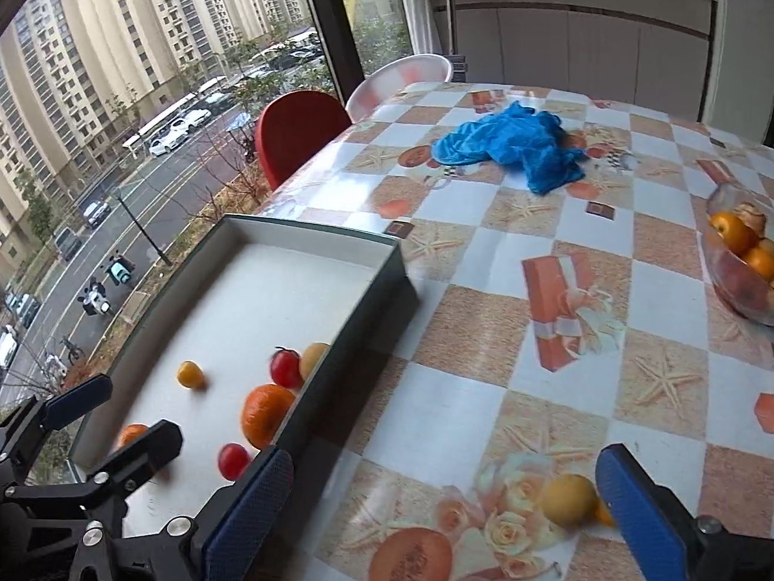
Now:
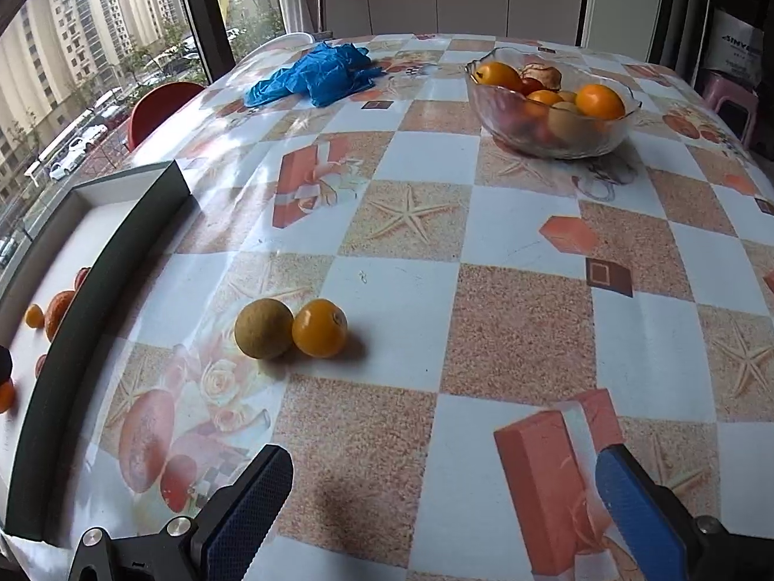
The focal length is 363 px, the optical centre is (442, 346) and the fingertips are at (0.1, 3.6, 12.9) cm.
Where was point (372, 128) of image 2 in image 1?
[608, 247]
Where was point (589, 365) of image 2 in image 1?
[767, 530]
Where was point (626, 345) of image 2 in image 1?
out of view
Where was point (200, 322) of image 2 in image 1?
[477, 467]
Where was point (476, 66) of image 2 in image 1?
[712, 212]
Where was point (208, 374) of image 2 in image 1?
[494, 524]
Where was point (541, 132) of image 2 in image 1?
[758, 299]
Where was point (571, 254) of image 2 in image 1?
[770, 434]
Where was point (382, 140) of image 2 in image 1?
[623, 270]
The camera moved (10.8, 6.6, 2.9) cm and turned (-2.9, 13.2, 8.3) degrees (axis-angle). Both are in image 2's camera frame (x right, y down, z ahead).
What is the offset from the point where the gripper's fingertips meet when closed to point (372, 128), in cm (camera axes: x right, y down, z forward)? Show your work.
In image 1: (608, 247)
Lens distortion: too large to triangulate
Depth ~ 24.0 cm
Right of the camera ~ -5.4 cm
Down from the camera ~ -16.9 cm
Offset = (right, down, depth) - fingertips = (-5.4, -16.9, 24.0) - (0.1, 3.6, 12.9) = (-5.5, -20.5, 11.1) cm
If I closed now, would that point be between the fingertips? no
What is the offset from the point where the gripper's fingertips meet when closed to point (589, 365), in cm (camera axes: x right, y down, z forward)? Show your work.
In image 1: (767, 530)
Lens distortion: too large to triangulate
Depth ~ 14.1 cm
Right of the camera ~ 6.0 cm
Down from the camera ~ 0.8 cm
Offset = (right, down, depth) - fingertips = (6.0, 0.8, 14.1) - (0.1, 3.6, 12.9) = (5.9, -2.8, 1.2) cm
If I closed now, would that point be between the fingertips? no
